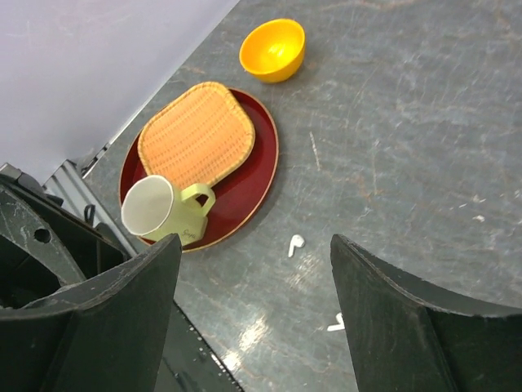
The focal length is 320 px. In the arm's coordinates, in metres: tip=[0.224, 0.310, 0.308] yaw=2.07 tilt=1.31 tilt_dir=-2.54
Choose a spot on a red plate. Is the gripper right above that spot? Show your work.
Red plate: pixel (263, 175)
Where the gripper would land: (339, 302)
Offset right in the picture ≈ -0.096 m
Offset up in the picture ≈ 0.191 m
Picture right, in the arm's axes = (cos(yaw), sin(yaw)) = (cos(2.07), sin(2.07)) = (-0.479, 0.878)
Picture up, in the arm's axes = (-sin(yaw), cos(yaw)) = (-0.878, -0.479)
Move = offset right · picture right + offset up · picture up = -0.096 · (-0.479, 0.878) + 0.191 · (-0.878, -0.479) = (-0.122, -0.176) m
Target = tip + move = (0.224, 0.310) + (-0.122, -0.176) = (0.102, 0.134) m
Length of the move = √((-0.122)² + (-0.176)²) = 0.214 m
Lined up (within 0.02 m)? 0.214 ≥ 0.02, so no
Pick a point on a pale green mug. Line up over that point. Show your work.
Pale green mug: pixel (155, 211)
Where the gripper would land: (339, 302)
Offset right in the picture ≈ -0.213 m
Offset up in the picture ≈ 0.114 m
Picture right, in the arm's axes = (cos(yaw), sin(yaw)) = (cos(2.07), sin(2.07)) = (-0.479, 0.878)
Picture up, in the arm's axes = (-sin(yaw), cos(yaw)) = (-0.878, -0.479)
Move = offset right · picture right + offset up · picture up = -0.213 · (-0.479, 0.878) + 0.114 · (-0.878, -0.479) = (0.002, -0.242) m
Target = tip + move = (0.224, 0.310) + (0.002, -0.242) = (0.226, 0.068) m
Length of the move = √(0.002² + (-0.242)²) = 0.242 m
Lined up already (within 0.02 m)? 0.242 ≥ 0.02, so no
